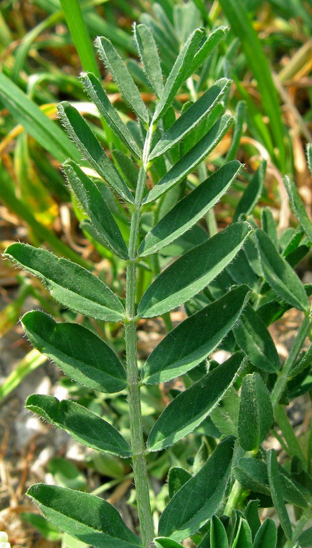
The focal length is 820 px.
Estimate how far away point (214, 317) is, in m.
0.095
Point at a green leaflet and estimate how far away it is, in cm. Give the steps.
Location: (69, 282)
Edges: (9, 246), (124, 316)
Span in the image = √((124 - 9)² + (316 - 246)²) = 135 px
Actual span ≈ 1.6 cm
Depth = focal length × actual span / span in the image = 820 × 1.6 / 135 = 9.7 cm
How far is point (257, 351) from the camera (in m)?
0.103
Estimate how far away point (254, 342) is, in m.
0.104
